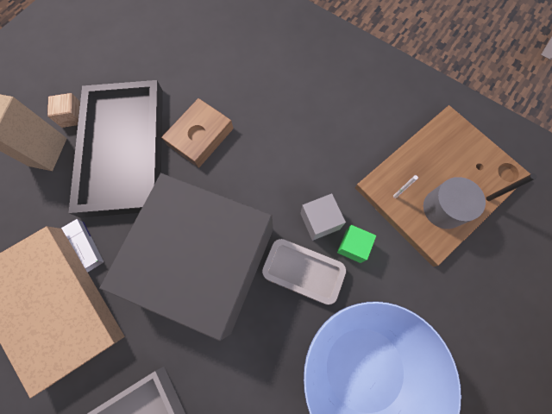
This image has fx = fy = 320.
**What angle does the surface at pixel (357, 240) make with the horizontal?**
0°

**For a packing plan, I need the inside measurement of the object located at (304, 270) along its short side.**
34 mm

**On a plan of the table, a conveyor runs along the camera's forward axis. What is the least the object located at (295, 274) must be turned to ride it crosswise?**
22°

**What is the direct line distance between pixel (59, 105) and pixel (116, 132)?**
69 mm

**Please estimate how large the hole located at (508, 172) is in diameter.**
23 mm

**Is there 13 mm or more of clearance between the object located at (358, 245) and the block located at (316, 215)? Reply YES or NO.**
NO

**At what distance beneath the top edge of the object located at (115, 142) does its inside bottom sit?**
12 mm

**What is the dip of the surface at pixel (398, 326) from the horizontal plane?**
57°

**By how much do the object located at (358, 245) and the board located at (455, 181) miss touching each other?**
32 mm

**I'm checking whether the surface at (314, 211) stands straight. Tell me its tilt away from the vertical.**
90°

